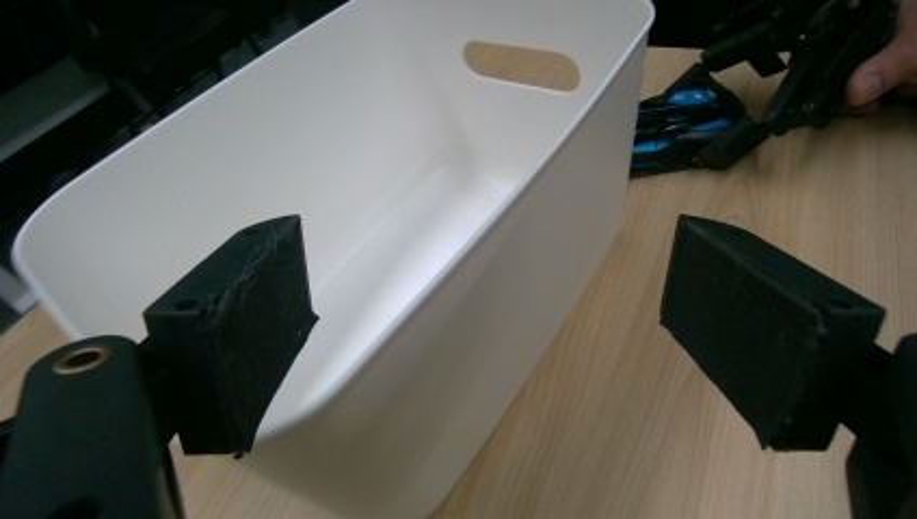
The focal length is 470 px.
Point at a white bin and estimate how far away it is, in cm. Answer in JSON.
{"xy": [446, 169], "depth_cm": 37.5}
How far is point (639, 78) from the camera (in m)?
0.210
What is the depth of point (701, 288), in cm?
8.3
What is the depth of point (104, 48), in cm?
149.8
